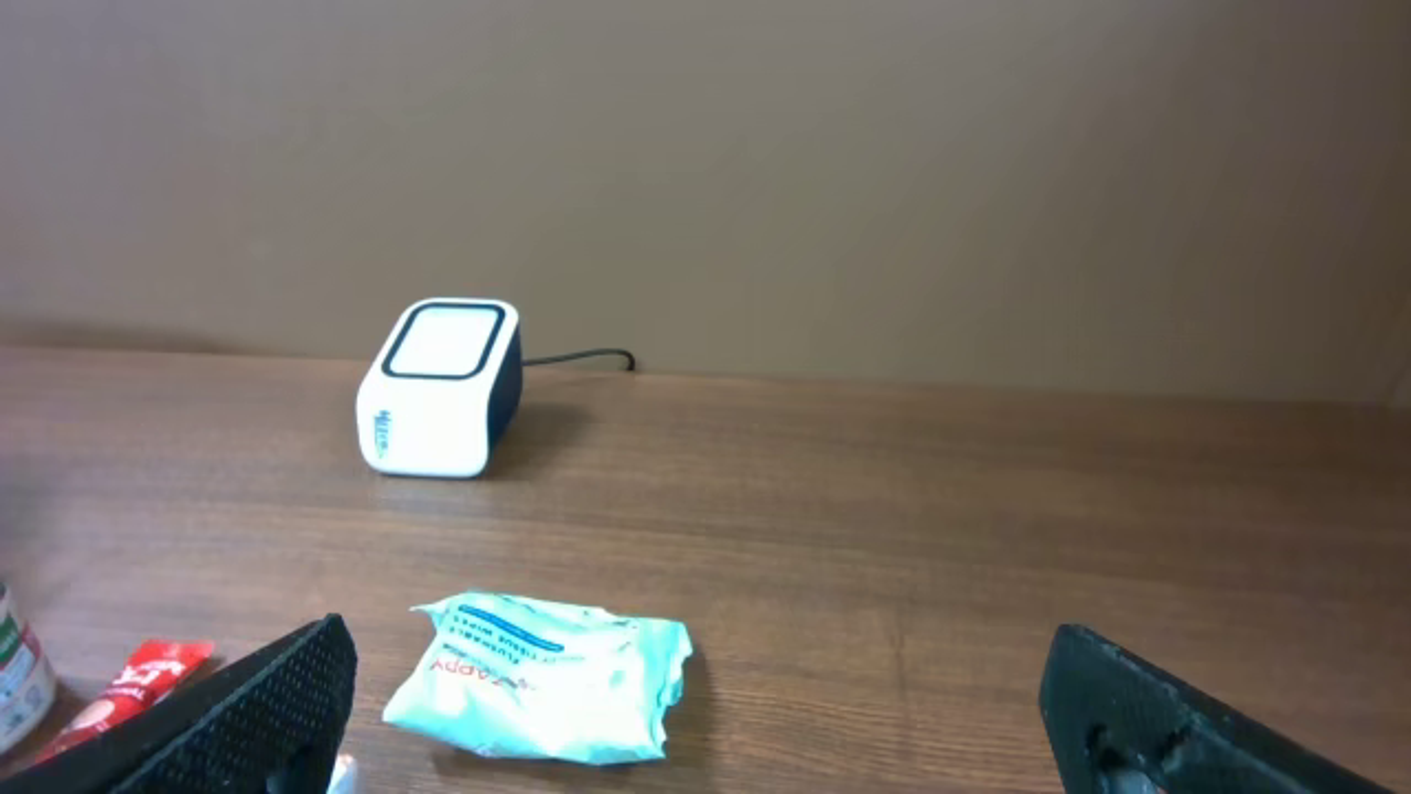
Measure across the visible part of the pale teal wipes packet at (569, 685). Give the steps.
True size ≈ 10.5 cm
Edges: (417, 664), (677, 701)
Size in the image = √((677 − 417)² + (701 − 664)²) = 263 px
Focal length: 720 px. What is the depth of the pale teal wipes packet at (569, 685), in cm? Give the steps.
Distance from the camera = focal length × true size ÷ size in the image = 720 × 10.5 ÷ 263 = 28.7 cm
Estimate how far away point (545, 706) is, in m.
0.279
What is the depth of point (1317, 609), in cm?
36.8
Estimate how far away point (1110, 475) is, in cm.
48.9
